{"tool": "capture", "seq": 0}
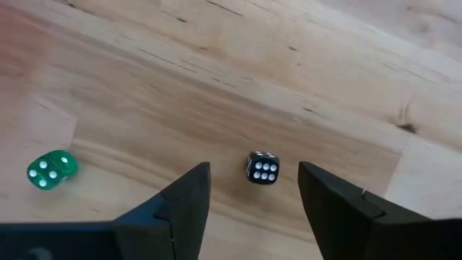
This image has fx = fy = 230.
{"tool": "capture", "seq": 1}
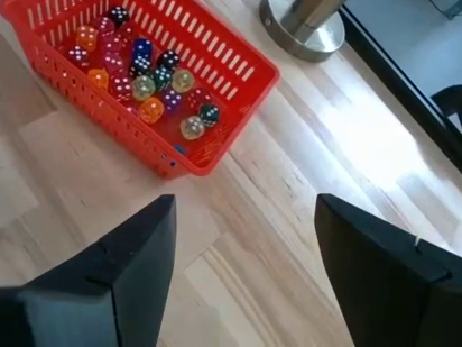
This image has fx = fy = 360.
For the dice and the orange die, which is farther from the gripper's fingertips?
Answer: The dice
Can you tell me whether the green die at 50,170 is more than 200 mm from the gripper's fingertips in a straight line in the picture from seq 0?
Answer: No
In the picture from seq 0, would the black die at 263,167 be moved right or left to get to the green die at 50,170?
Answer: Left
